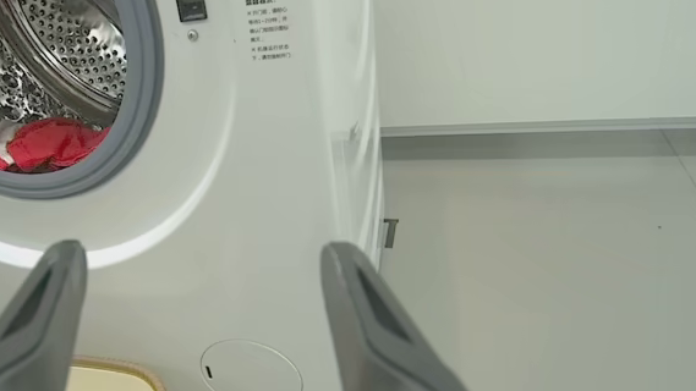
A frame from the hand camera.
The distance between the camera and pixel (672, 373) comes out to 70cm.
From pixel (518, 199) to pixel (672, 373) it is 35cm.
Looking through the camera, pixel (694, 336) is about 75cm away.
Straight-line distance, pixel (6, 139) to pixel (663, 4): 87cm.
